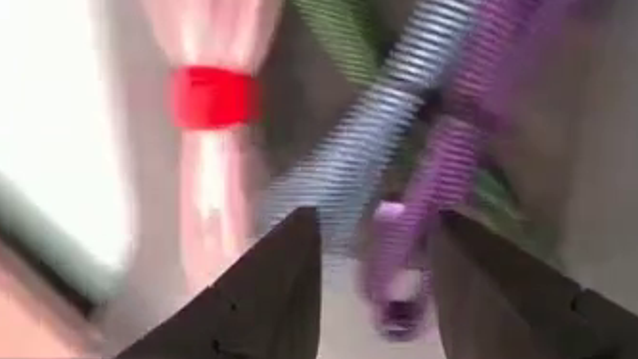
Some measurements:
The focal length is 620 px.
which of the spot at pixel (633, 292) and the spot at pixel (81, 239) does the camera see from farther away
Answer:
That would be the spot at pixel (81, 239).
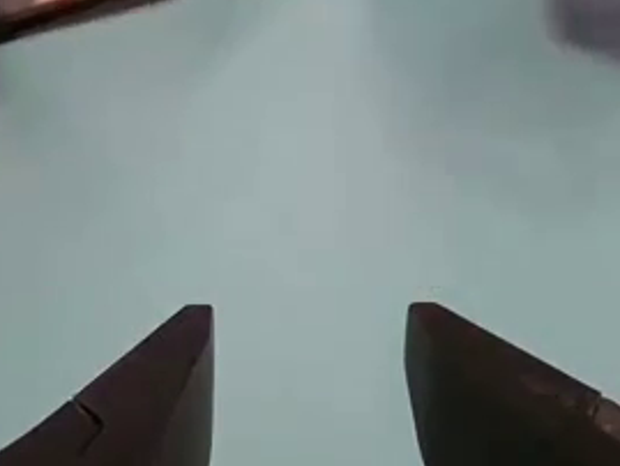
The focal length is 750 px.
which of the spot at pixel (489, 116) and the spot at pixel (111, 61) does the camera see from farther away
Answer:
That would be the spot at pixel (111, 61).
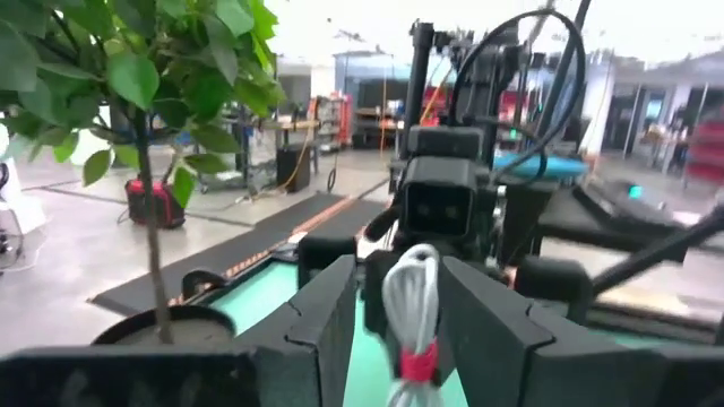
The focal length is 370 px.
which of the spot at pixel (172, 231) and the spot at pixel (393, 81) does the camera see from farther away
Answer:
That would be the spot at pixel (393, 81).
